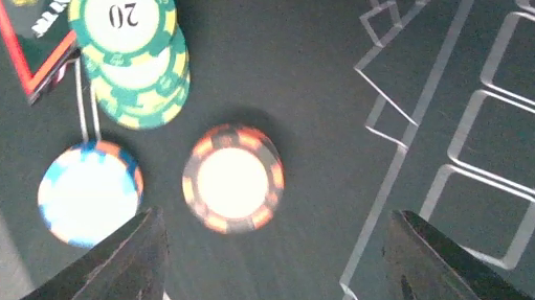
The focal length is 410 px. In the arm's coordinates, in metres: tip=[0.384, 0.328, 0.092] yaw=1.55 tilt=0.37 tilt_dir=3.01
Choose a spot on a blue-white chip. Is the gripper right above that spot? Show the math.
Blue-white chip: pixel (91, 189)
Spot straight below the gripper: (268, 158)
Gap right in the picture: about -0.071 m
Gap up in the picture: about -0.013 m
Picture right, in the arm's axes = (cos(yaw), sin(yaw)) = (cos(1.55), sin(1.55)) = (0.021, 1.000)
Picture up, in the arm's axes = (-sin(yaw), cos(yaw)) = (-1.000, 0.021)
Move = gap right * picture right + gap up * picture up = -0.071 * (0.021, 1.000) + (-0.013) * (-1.000, 0.021) = (0.012, -0.071) m
Target = tip + move = (0.384, 0.328) + (0.012, -0.071) = (0.396, 0.257) m
Distance to move = sqrt(0.012^2 + (-0.071)^2) = 0.072 m
Lined up (within 0.02 m)? 0.072 >= 0.02, so no
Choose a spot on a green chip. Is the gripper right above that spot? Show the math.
Green chip: pixel (120, 6)
Spot straight below the gripper: (268, 158)
Gap right in the picture: about -0.054 m
Gap up in the picture: about 0.059 m
Picture right, in the arm's axes = (cos(yaw), sin(yaw)) = (cos(1.55), sin(1.55)) = (0.021, 1.000)
Picture up, in the arm's axes = (-sin(yaw), cos(yaw)) = (-1.000, 0.021)
Move = gap right * picture right + gap up * picture up = -0.054 * (0.021, 1.000) + 0.059 * (-1.000, 0.021) = (-0.060, -0.053) m
Target = tip + move = (0.384, 0.328) + (-0.060, -0.053) = (0.324, 0.275) m
Distance to move = sqrt((-0.060)^2 + (-0.053)^2) = 0.080 m
Lined up (within 0.02 m)? 0.080 >= 0.02, so no
